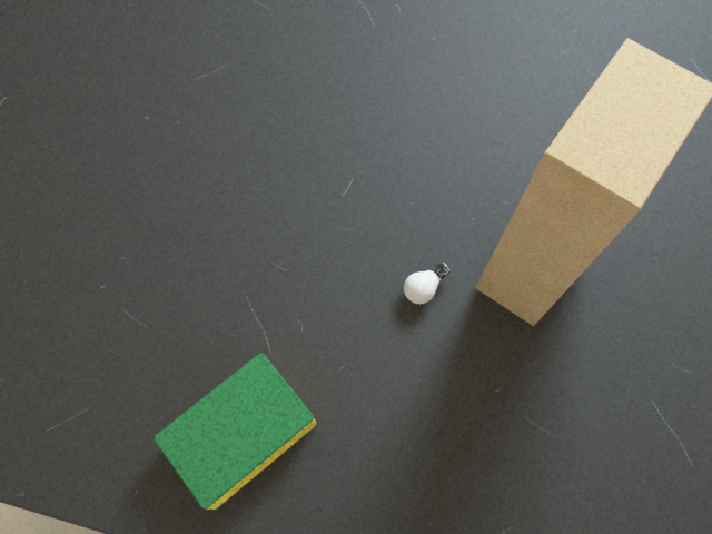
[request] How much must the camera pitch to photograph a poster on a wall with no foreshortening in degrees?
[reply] ~69 deg.
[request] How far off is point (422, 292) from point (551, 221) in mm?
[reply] ~169mm.
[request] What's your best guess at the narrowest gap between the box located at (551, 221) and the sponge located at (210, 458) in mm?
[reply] ~188mm.
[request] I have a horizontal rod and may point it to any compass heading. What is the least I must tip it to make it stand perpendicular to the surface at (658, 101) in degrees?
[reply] ~90 deg.
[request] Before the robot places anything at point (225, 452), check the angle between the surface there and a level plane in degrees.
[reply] ~0 deg.
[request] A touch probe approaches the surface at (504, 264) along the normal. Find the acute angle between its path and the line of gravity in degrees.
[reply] ~90 deg.
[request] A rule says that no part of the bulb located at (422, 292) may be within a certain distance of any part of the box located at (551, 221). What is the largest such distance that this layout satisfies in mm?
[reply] ~26mm.
